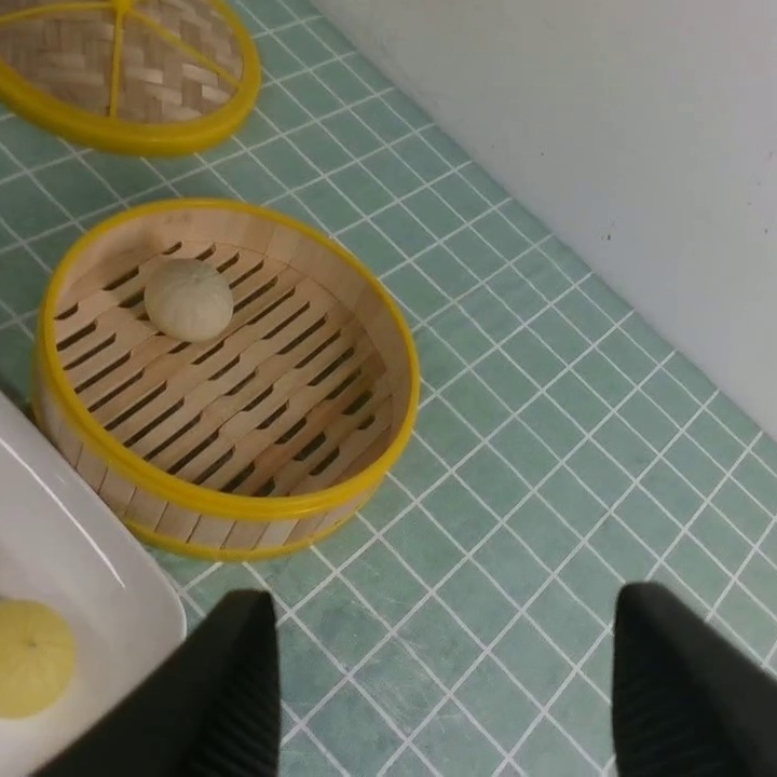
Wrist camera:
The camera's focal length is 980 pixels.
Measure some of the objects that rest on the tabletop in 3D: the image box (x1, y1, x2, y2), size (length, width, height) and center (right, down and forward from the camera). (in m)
- bamboo steamer basket: [33, 200, 420, 560]; [0.226, 0.221, 0.065]; [-0.097, -0.006, 0.602] m

